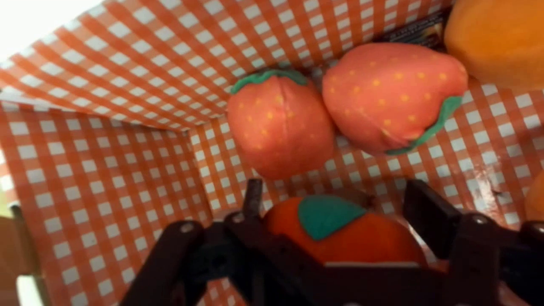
**The spot at column 473, row 194 is how far from the camera? Answer in millimetres. Digits only.**
164

**does the spot at column 359, row 217 exceed 80 mm in distance from the camera**
Yes.

**Give the depth of the spot at column 383, row 164 relative to the camera. Answer in millimetres. Digits only.**
176

**What's the range from the camera to the spot at column 493, row 175? Answer in millimetres. Digits only.**
161

